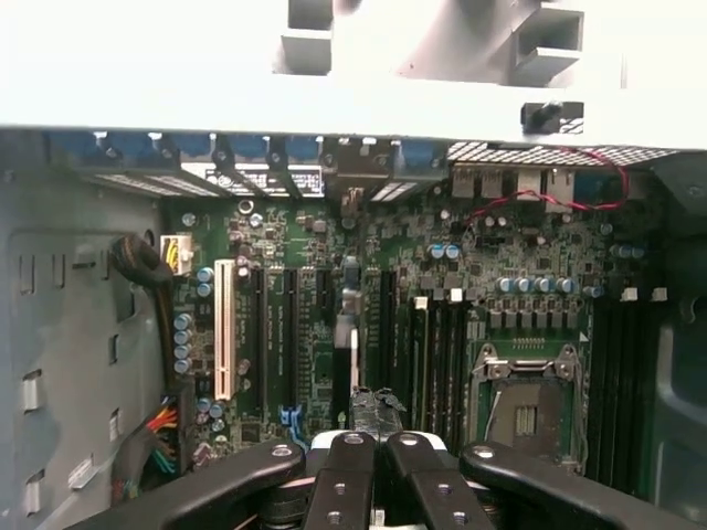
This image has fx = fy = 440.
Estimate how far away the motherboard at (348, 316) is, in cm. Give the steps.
Physical span ≈ 27.4 cm
Edge pixels: (175, 314), (592, 320)
Span in the image = √((592 - 175)² + (320 - 314)²) = 417 px
Distance = focal length · physical span / span in the image = 440 · 27.4 / 417 = 28.9 cm
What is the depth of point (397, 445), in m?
0.109
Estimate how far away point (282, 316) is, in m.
0.278
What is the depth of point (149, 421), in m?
0.235
